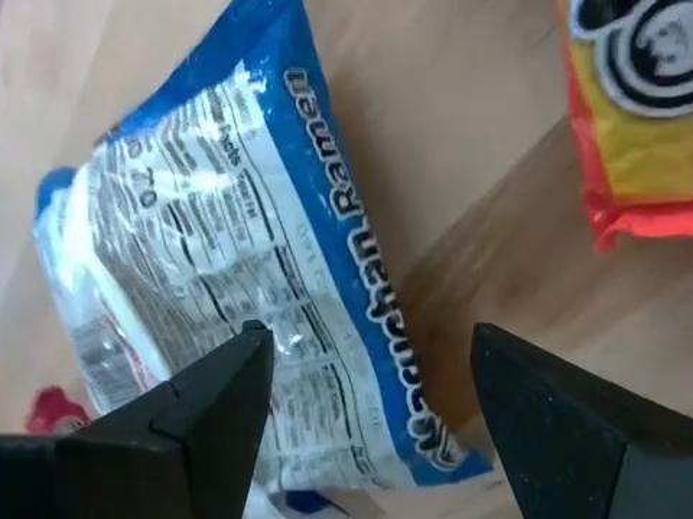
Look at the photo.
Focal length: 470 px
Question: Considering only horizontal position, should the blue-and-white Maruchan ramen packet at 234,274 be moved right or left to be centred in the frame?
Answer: right

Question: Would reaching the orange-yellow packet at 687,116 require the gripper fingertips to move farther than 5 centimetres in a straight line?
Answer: yes

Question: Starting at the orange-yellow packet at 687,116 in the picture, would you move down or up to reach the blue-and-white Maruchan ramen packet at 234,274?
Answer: down

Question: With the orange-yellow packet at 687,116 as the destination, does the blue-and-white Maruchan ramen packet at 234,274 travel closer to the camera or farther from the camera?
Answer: closer

